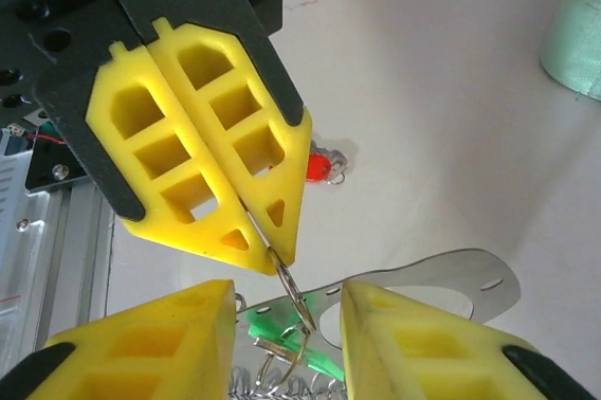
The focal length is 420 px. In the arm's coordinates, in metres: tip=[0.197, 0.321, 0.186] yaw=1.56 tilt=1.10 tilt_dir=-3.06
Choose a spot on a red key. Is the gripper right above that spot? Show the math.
Red key: pixel (316, 168)
Spot straight below the gripper: (337, 388)
Error right in the picture ≈ -0.006 m
Error up in the picture ≈ 0.144 m
Picture right, in the arm's axes = (cos(yaw), sin(yaw)) = (cos(1.56), sin(1.56)) = (0.011, 1.000)
Picture up, in the arm's axes = (-sin(yaw), cos(yaw)) = (-1.000, 0.011)
Move = error right × picture right + error up × picture up = -0.006 × (0.011, 1.000) + 0.144 × (-1.000, 0.011) = (-0.144, -0.004) m
Goal = tip + move = (0.197, 0.321) + (-0.144, -0.004) = (0.053, 0.317) m
Length of the move = √((-0.144)² + (-0.004)²) = 0.144 m
Lined up (within 0.02 m)? 0.144 ≥ 0.02, so no
